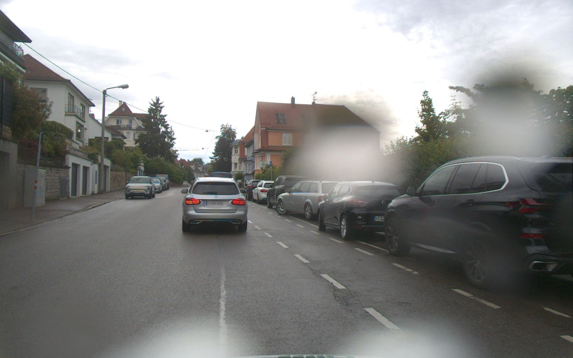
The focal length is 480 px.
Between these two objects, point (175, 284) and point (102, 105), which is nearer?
point (175, 284)

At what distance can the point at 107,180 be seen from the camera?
4522 cm

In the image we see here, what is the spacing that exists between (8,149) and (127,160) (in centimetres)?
3891

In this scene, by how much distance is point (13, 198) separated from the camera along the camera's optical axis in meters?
20.2

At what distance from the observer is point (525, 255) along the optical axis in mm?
5935

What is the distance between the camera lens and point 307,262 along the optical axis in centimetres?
811

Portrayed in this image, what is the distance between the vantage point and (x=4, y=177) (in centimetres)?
1976

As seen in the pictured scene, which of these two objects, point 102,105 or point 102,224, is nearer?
point 102,224

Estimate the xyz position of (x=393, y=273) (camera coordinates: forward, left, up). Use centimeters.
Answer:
(720, -153, -138)

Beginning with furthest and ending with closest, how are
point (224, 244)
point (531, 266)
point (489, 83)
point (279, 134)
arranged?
1. point (279, 134)
2. point (489, 83)
3. point (224, 244)
4. point (531, 266)

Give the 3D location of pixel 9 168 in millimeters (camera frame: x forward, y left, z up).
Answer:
(20082, 11751, 313)

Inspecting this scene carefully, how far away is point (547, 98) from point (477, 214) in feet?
42.9

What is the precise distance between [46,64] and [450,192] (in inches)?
2190

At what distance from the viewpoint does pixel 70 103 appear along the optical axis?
179ft

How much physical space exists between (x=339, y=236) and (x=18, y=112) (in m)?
16.6

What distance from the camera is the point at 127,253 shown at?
9.15 metres

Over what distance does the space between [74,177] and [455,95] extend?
24.0 metres

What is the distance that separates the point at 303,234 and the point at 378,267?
4646mm

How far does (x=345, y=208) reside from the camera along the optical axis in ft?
40.7

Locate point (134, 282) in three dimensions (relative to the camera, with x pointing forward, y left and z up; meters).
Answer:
(6.62, 2.15, -1.40)

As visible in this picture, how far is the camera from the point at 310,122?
72768 mm

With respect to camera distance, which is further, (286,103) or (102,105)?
(286,103)

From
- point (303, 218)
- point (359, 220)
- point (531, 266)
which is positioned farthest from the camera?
point (303, 218)
